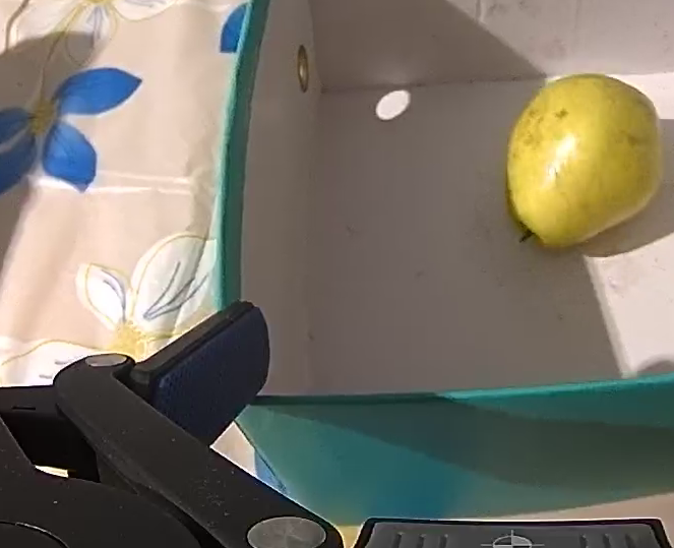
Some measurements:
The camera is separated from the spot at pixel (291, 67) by 28.0 centimeters.
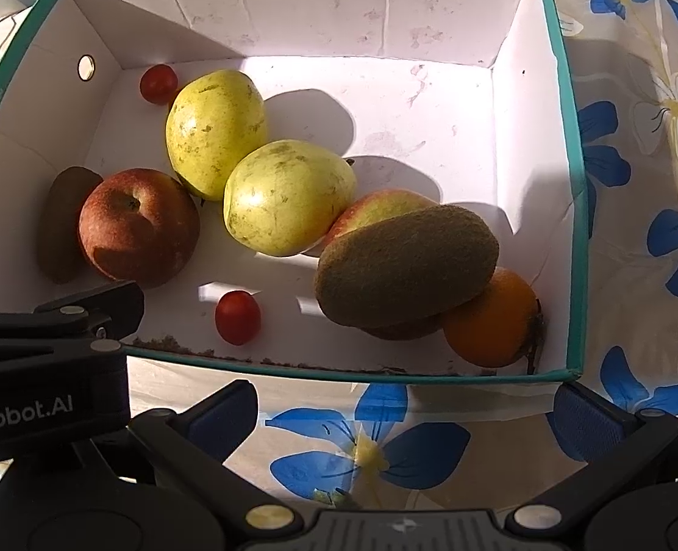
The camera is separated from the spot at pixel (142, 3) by 22.7 centimeters.
